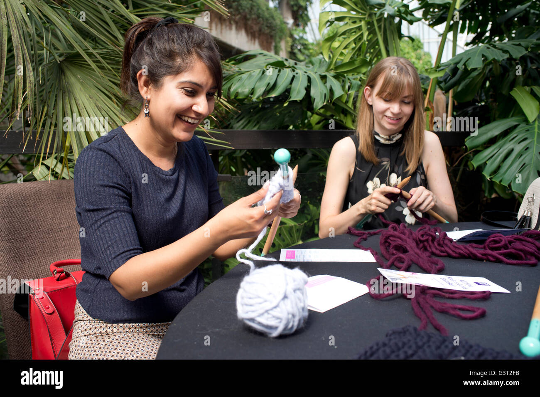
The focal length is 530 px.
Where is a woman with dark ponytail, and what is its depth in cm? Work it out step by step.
Pixel: (155, 198)
Opposite edges: (126, 357), (188, 25)
Span in pixels = √((188 - 126)² + (357 - 25)²) = 338 px
True span ≈ 71.1 cm
Depth = focal length · true span / span in pixels = 530 · 71.1 / 338 = 111.5 cm
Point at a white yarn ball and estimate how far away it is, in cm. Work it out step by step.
Pixel: (273, 299)
Opposite edges: (237, 310), (305, 290)
Span in pixels = √((305 - 237)² + (310 - 290)²) = 71 px
True span ≈ 10.9 cm
Depth = focal length · true span / span in pixels = 530 · 10.9 / 71 = 81.4 cm
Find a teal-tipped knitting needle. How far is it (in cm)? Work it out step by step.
Pixel: (284, 169)
Opposite edges: (265, 254), (286, 149)
Span in pixels = √((286 - 265)² + (254 - 149)²) = 107 px
True span ≈ 19.4 cm
Depth = focal length · true span / span in pixels = 530 · 19.4 / 107 = 96.1 cm
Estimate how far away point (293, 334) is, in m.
0.838
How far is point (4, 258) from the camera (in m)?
1.219
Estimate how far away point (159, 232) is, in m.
1.158
